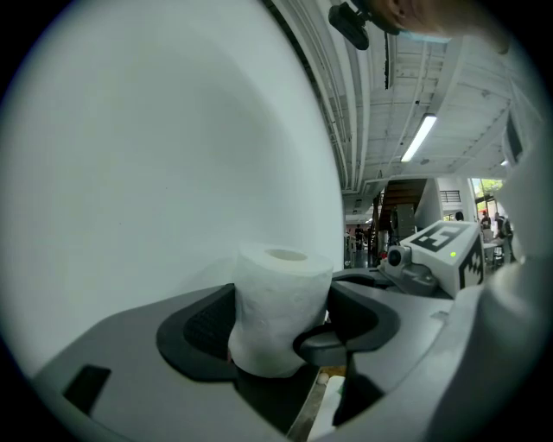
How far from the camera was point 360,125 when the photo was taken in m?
1.372

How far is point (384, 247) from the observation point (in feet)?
10.751

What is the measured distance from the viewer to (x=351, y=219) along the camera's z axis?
528.7 cm

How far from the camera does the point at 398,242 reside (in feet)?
8.078

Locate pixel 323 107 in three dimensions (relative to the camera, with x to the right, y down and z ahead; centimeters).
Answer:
(52.0, -128.1, 115.5)

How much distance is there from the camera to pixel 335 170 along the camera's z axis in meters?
1.875

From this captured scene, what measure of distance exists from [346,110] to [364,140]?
1.670 feet

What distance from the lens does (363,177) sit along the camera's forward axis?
292.4cm

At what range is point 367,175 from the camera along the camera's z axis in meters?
2.829

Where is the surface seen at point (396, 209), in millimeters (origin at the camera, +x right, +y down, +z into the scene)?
(2933, -276, 2568)

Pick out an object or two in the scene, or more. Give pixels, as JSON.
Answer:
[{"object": "roll", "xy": [282, 306]}]

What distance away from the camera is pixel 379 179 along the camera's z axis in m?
2.599

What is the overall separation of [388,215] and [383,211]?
0.270m
